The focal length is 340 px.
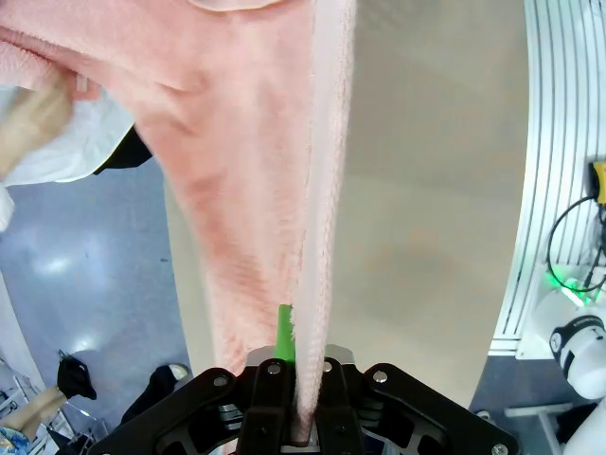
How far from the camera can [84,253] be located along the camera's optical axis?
1.861 metres

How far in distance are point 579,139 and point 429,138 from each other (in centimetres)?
37.6

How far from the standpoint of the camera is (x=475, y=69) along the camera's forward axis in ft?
1.349

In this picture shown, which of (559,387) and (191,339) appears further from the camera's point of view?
(559,387)

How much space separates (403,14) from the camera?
1.346ft

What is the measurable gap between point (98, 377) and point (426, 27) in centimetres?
295.4

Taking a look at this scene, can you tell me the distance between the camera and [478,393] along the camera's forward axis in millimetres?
1629

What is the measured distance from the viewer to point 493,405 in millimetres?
1631

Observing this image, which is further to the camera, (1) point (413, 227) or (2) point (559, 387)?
(2) point (559, 387)

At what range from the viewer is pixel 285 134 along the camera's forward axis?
0.435 meters

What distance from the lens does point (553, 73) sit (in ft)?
1.577

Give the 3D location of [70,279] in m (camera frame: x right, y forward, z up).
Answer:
(-1.587, 1.971, -0.318)

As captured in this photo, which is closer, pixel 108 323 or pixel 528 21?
pixel 528 21

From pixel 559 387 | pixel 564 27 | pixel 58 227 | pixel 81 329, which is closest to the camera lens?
pixel 564 27

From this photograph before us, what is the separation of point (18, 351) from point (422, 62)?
4047mm

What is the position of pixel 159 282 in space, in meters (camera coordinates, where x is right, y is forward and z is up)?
(-0.781, 1.763, -0.275)

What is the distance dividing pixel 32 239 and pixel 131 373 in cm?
122.9

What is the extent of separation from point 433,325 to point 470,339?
0.257 feet

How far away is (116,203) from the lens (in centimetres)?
168.6

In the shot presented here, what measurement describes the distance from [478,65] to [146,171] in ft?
5.155

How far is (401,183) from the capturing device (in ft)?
1.597

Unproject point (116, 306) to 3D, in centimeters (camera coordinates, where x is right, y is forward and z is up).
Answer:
(-116.1, 191.0, -46.3)

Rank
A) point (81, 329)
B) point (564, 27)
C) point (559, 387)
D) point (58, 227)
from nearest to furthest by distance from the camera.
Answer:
point (564, 27)
point (559, 387)
point (58, 227)
point (81, 329)
